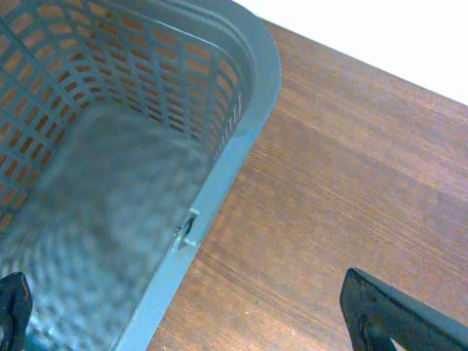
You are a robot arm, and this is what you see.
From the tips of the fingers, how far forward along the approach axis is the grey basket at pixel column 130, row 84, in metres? 0.360 metres.
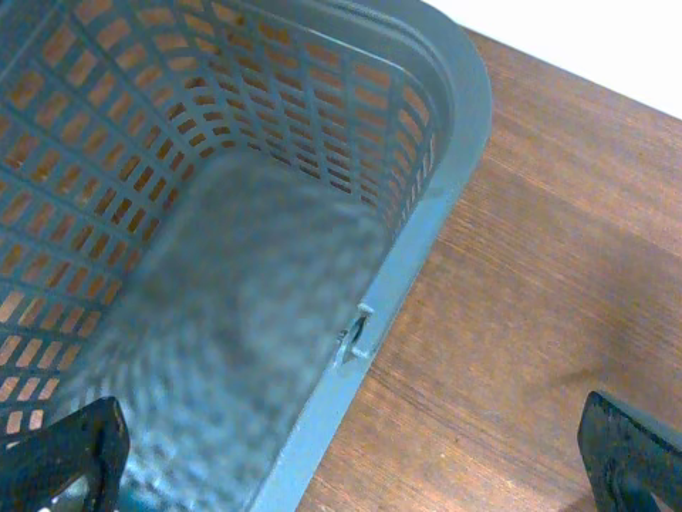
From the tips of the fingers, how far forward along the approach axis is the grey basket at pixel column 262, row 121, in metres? 0.366 metres.
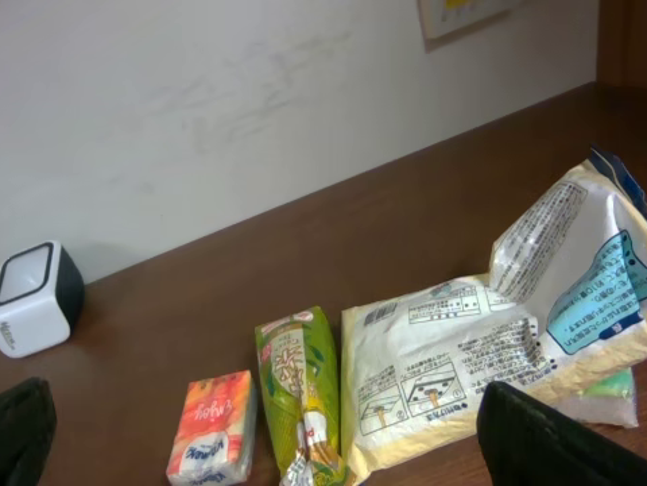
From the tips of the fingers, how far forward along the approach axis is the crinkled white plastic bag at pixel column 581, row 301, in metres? 0.097 metres.
